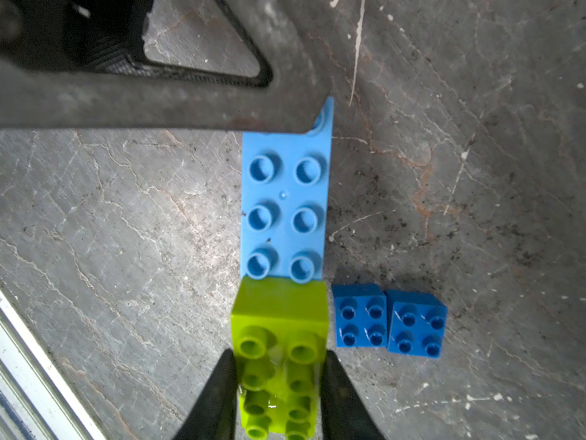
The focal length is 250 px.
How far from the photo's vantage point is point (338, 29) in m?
0.15

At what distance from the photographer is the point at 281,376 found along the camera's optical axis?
8.6 cm

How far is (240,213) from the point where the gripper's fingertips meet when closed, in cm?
9.8

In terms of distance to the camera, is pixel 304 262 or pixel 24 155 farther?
pixel 24 155

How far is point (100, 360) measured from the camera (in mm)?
191

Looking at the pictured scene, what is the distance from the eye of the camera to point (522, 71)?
0.15 metres

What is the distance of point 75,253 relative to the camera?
18.0cm

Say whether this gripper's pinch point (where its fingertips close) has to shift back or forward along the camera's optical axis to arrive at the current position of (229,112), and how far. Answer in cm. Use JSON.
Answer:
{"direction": "back", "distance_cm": 3.5}

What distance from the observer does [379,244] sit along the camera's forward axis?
0.547 ft

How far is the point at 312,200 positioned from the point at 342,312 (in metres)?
0.09

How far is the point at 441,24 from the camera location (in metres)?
0.15

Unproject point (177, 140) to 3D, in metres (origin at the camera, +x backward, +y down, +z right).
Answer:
(-0.165, -0.050, -0.079)

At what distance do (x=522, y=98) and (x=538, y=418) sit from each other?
0.654ft

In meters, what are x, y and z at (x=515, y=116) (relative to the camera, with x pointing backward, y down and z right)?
(-0.152, -0.057, 0.132)

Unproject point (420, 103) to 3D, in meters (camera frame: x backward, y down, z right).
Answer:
(-0.154, -0.066, 0.078)

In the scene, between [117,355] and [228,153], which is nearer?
[228,153]

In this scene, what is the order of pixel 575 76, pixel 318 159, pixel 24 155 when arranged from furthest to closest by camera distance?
pixel 24 155
pixel 575 76
pixel 318 159

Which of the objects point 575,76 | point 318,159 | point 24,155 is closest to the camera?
point 318,159

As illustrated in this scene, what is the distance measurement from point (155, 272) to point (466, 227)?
8.50 inches

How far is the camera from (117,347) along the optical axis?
188mm

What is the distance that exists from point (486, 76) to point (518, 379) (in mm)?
186

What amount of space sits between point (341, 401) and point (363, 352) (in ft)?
0.40

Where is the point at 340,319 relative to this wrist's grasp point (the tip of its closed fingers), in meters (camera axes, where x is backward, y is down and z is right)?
(-0.059, 0.007, 0.032)

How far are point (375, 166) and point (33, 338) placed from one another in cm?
29.3

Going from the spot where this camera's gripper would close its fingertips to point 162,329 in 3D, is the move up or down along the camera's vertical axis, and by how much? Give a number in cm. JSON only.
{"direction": "down", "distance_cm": 2.7}

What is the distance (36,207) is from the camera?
177mm

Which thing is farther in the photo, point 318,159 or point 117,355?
point 117,355
